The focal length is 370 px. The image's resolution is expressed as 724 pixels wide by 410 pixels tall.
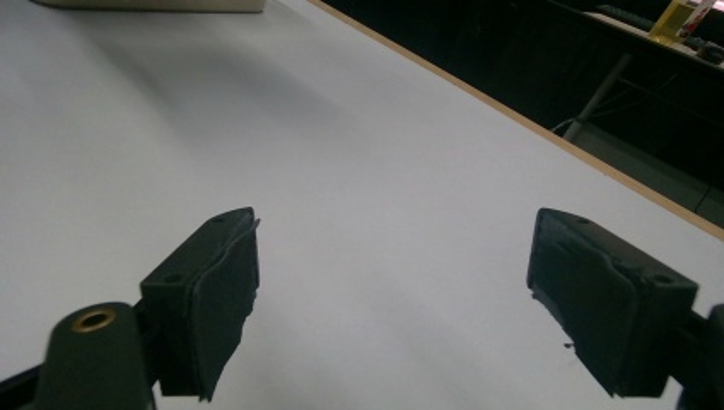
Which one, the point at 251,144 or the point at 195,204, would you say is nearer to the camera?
the point at 195,204

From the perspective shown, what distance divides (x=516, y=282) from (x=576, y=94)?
5.274 ft

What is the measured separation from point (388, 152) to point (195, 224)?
157mm

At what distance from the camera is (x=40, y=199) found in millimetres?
172

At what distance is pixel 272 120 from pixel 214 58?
0.107 m

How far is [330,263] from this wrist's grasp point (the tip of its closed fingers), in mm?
86

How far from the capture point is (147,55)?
0.302m

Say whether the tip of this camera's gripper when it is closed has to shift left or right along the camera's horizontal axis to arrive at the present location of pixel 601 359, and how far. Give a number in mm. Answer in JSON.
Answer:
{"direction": "right", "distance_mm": 39}

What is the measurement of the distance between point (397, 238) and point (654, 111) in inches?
64.17

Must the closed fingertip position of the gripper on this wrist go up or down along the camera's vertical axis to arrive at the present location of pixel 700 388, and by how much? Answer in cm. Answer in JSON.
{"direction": "down", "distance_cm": 2.4}

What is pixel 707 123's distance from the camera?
1.324 m

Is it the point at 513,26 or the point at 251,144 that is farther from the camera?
the point at 513,26

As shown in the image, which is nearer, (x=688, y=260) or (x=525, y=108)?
(x=688, y=260)

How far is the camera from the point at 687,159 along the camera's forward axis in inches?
54.94

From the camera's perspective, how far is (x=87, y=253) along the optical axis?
0.520 ft

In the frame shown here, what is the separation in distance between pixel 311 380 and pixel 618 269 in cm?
11.6

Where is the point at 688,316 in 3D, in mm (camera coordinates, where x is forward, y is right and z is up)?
(66, 58, -20)

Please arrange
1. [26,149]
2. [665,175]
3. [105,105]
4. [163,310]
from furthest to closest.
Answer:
[665,175]
[105,105]
[26,149]
[163,310]

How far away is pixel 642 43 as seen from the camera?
2.878ft

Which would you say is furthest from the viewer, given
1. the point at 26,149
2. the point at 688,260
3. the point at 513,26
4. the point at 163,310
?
the point at 513,26

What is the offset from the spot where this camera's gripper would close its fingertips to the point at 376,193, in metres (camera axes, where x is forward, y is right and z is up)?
(0.135, 0.001, 0.014)

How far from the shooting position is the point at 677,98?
1.335 meters

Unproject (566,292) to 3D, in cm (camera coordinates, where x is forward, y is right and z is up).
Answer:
(8.5, 4.7, -2.0)

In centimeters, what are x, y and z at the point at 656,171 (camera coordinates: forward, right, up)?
(138.4, 111.0, 12.4)

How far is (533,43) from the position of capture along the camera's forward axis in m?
1.560

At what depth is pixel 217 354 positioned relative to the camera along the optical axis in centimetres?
7.1

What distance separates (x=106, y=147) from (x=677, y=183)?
1.737 metres
